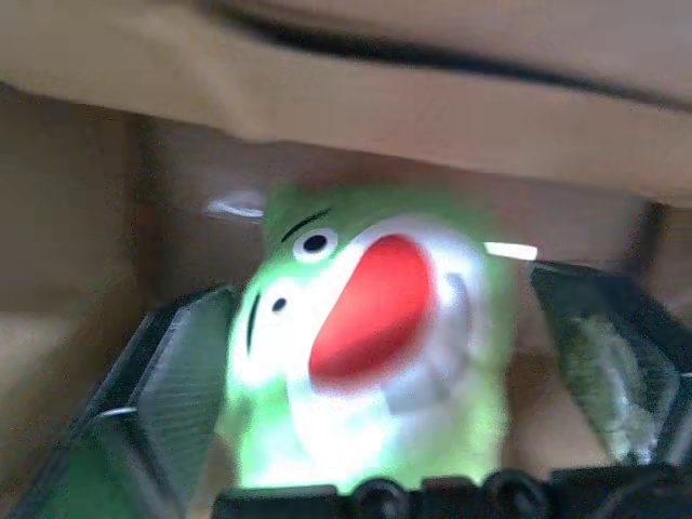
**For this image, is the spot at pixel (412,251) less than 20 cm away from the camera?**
yes

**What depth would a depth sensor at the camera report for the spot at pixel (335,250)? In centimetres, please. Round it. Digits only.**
11

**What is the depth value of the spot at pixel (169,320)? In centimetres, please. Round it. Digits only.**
8

